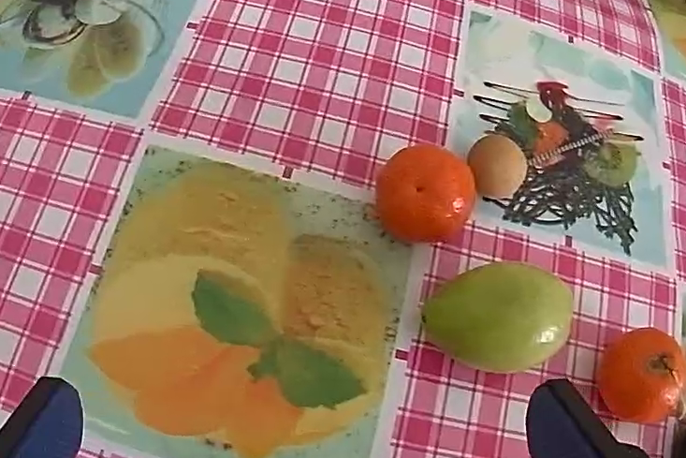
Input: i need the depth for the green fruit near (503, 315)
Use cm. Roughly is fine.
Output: about 18cm
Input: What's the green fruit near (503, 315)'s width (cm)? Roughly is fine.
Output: about 4cm
